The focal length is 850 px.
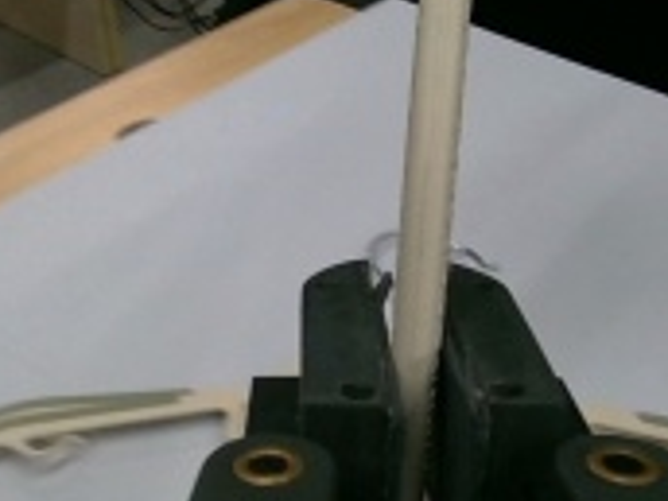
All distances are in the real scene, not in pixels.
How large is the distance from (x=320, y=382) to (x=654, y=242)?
0.428 m

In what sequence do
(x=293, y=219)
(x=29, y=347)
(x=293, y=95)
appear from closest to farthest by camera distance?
(x=29, y=347), (x=293, y=219), (x=293, y=95)

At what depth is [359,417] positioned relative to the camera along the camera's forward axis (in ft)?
0.252

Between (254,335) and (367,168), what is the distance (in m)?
0.154

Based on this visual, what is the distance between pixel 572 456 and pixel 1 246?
0.442m

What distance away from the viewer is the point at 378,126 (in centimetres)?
56.0

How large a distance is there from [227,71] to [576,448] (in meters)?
0.611

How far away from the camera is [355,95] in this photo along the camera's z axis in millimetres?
588

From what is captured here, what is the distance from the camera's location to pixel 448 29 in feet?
0.273

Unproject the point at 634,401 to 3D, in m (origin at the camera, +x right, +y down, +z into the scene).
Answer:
(0.136, 0.069, 0.383)

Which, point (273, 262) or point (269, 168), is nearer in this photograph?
point (273, 262)

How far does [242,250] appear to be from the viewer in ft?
1.520

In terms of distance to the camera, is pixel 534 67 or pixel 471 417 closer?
pixel 471 417

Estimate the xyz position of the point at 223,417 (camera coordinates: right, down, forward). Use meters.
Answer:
(-0.050, 0.075, 0.374)

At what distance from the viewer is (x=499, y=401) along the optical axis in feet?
0.248

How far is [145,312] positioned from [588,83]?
35.8 centimetres

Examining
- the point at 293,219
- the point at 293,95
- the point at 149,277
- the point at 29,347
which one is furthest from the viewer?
the point at 293,95

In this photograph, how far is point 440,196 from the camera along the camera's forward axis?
84 mm

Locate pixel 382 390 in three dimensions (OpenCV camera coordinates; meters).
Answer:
(0.004, 0.013, 0.079)

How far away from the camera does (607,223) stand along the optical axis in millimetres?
483

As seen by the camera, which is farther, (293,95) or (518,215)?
(293,95)

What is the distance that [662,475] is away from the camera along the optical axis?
0.069m

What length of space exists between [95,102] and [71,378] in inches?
11.39
